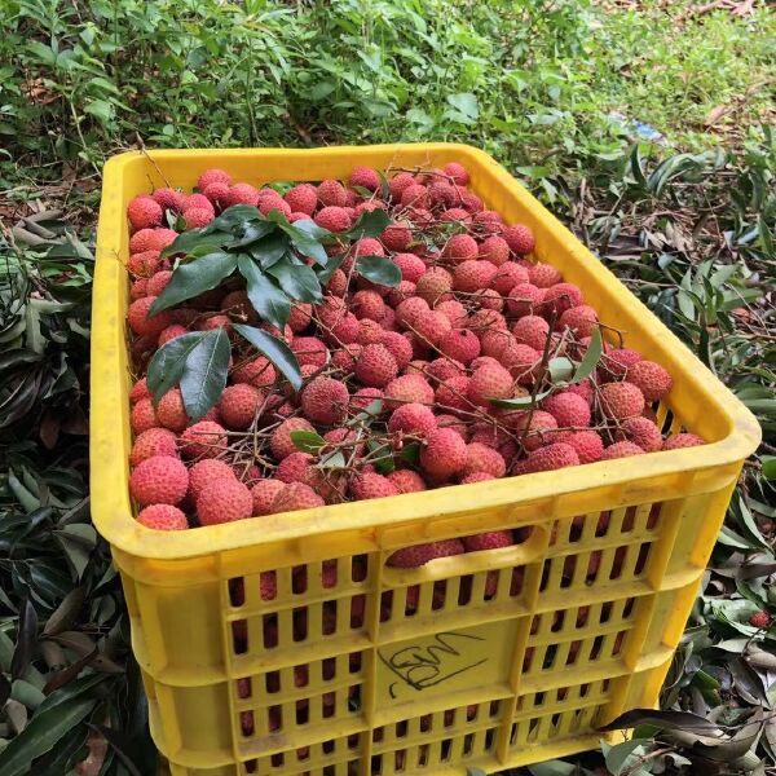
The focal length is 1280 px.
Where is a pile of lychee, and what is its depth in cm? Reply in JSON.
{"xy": [379, 361], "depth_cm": 93.3}
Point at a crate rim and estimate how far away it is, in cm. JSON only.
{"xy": [384, 510], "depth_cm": 74.2}
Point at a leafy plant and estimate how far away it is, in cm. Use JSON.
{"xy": [264, 287], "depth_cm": 92.8}
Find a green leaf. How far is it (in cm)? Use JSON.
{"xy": [206, 373], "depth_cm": 87.6}
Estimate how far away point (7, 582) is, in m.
1.042
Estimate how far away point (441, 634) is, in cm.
82.9
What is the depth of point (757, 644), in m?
1.058
